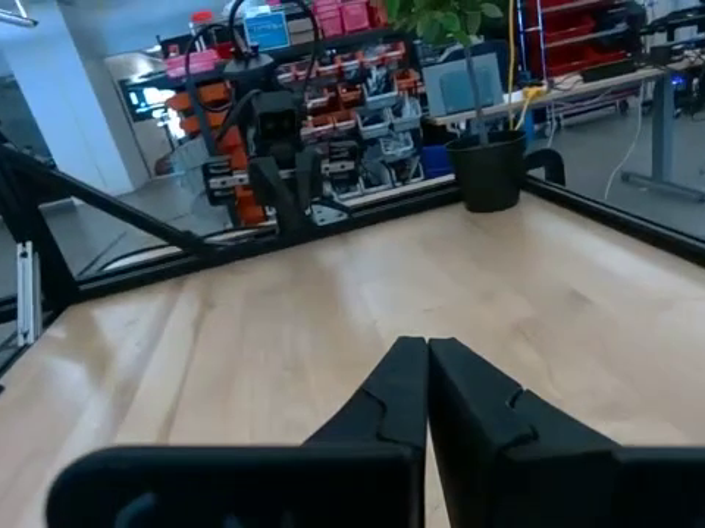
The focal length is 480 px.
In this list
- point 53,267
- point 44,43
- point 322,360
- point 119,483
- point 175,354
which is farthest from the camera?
point 44,43

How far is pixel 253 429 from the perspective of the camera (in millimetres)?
352

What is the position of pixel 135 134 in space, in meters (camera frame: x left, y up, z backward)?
(2.169, 1.306, -4.861)

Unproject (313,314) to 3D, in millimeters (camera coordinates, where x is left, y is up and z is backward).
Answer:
(40, -53, -499)

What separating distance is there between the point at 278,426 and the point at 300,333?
0.131 metres

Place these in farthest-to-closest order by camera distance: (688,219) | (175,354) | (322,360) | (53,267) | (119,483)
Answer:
1. (688,219)
2. (53,267)
3. (175,354)
4. (322,360)
5. (119,483)

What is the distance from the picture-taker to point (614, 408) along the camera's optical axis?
0.285m

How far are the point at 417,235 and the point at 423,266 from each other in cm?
10.6

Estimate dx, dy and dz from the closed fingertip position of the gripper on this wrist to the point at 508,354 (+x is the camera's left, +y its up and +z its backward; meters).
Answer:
(-0.104, -0.050, -0.250)

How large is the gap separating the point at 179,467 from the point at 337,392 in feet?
1.128

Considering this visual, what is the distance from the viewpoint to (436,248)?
23.08 inches

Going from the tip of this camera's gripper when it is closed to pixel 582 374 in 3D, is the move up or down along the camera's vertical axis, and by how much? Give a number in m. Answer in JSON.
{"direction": "down", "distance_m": 0.058}

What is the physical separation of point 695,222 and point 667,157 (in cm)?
89.7

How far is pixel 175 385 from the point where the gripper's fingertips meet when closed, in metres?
0.382

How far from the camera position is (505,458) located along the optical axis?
57 millimetres

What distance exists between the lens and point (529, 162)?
751 millimetres

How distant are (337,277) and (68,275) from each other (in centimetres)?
42.9

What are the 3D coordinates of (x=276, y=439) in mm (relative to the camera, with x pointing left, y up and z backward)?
(53, -123, -335)

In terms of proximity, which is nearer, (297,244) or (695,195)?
(297,244)

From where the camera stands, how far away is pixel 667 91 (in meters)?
2.760

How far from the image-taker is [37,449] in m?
0.393

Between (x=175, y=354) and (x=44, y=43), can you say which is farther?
(x=44, y=43)

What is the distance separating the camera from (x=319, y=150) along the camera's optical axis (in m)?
0.573

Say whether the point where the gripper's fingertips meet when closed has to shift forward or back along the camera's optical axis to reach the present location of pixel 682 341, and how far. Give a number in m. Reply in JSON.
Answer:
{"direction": "forward", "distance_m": 0.217}

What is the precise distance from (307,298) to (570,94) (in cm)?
248.5

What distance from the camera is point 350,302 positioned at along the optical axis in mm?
504

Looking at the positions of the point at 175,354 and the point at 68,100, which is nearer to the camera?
the point at 175,354
